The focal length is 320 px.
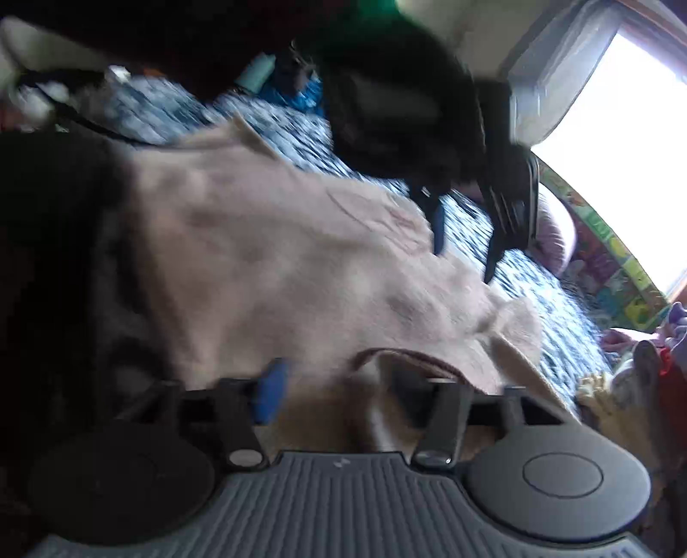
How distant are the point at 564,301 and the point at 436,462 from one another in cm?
120.3

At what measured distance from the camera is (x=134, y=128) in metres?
0.282

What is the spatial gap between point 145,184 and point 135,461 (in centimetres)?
23.9

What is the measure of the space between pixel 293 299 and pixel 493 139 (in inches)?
7.06

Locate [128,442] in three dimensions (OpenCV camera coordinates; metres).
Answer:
(-0.046, 0.033, 0.053)

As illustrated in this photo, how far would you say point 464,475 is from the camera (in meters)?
0.051

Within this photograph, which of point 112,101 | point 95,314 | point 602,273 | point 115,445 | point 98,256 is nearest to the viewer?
point 115,445

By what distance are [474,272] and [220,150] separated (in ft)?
1.254

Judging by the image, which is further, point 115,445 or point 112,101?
point 112,101

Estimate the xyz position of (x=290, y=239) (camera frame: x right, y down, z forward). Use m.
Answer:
(-0.041, -0.043, 0.268)

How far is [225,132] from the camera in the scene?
13.80 inches

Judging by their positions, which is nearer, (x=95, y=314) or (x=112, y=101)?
(x=95, y=314)

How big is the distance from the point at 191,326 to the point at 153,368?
0.033m

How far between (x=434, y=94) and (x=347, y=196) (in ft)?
0.853

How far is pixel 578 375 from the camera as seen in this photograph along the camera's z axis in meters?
0.497

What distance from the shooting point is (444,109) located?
14.8cm

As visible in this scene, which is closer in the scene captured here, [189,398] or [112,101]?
[189,398]

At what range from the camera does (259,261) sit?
0.753ft

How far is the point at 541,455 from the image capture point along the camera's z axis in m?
0.050

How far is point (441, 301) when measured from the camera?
1.056ft

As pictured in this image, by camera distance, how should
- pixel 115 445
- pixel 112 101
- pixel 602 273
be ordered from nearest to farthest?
pixel 115 445, pixel 112 101, pixel 602 273

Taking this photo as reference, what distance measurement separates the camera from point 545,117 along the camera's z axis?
1.380 meters

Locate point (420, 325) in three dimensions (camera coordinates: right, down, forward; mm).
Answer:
(71, 31, 270)
